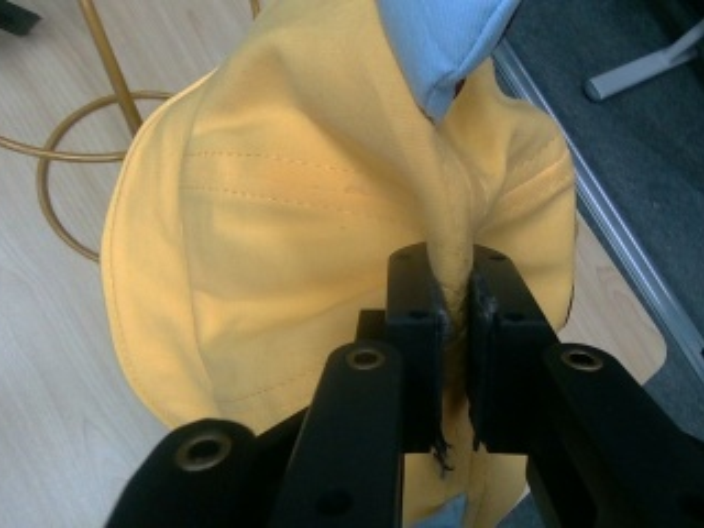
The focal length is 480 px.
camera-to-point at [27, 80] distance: 41.3 cm
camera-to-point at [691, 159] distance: 136.5 cm
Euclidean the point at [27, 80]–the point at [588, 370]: 48.5 cm
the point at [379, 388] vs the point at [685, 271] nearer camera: the point at [379, 388]
